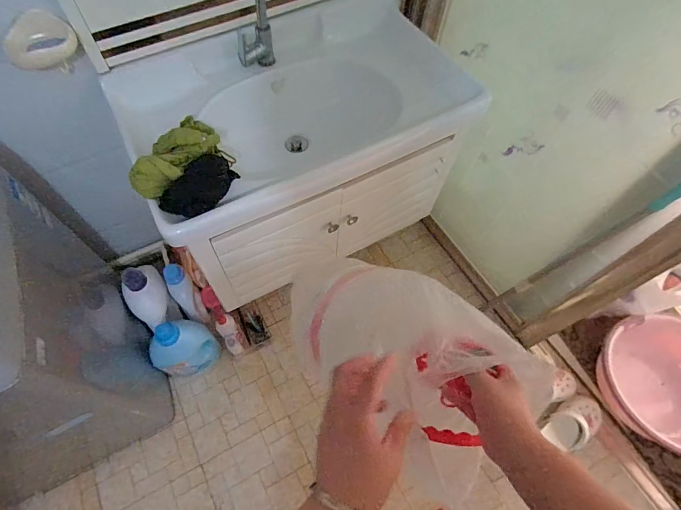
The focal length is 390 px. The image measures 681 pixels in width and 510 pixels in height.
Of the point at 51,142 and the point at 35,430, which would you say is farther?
the point at 35,430

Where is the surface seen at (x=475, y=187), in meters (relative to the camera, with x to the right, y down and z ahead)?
(0.420, -0.216, 1.262)

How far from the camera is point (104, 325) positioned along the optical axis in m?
1.101

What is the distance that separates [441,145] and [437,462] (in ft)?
3.210

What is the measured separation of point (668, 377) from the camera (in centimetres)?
134.2

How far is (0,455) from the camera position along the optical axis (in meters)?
1.060

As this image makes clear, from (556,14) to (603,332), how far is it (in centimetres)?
103.7

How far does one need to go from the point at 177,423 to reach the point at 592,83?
1.421 meters

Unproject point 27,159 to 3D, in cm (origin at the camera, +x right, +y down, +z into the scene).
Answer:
(-81.0, -24.7, 92.9)

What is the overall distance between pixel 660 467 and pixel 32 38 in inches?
75.55

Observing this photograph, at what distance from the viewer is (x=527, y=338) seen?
136.8 centimetres

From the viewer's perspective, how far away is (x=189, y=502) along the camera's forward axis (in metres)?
1.131

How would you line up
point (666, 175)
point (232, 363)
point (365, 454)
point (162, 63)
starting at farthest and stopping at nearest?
point (232, 363) → point (162, 63) → point (666, 175) → point (365, 454)

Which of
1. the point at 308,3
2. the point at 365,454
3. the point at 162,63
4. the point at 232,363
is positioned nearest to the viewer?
the point at 365,454

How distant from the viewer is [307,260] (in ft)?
3.801

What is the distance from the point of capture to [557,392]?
1285mm

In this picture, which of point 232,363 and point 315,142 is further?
point 232,363

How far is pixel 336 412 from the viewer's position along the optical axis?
35.3 centimetres

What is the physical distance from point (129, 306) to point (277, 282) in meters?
0.455

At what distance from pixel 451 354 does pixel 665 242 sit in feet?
2.402

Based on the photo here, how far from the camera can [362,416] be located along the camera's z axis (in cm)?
34.4

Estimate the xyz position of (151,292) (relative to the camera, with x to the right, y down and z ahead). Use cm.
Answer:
(-58.5, 11.6, 115.6)

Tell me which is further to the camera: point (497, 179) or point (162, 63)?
point (497, 179)
